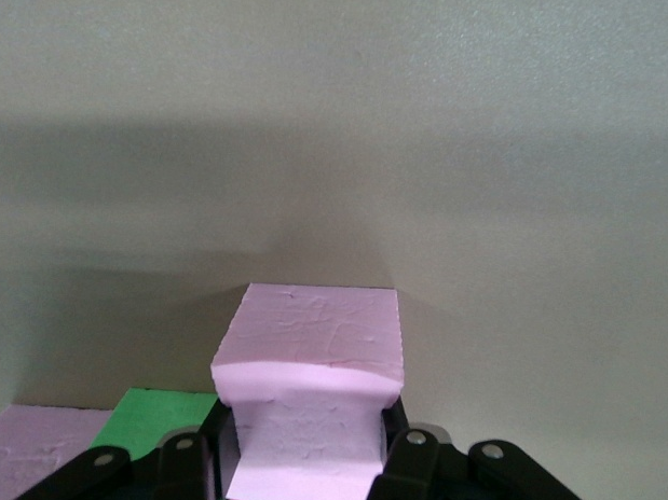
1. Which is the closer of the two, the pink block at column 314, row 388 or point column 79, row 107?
the pink block at column 314, row 388
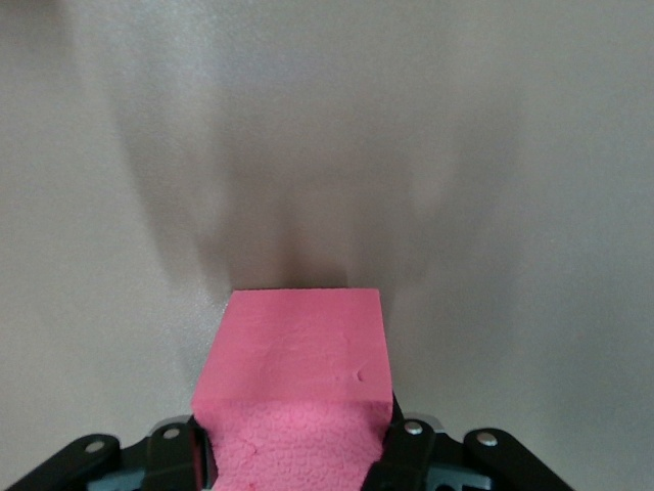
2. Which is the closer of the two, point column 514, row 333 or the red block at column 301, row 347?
the red block at column 301, row 347
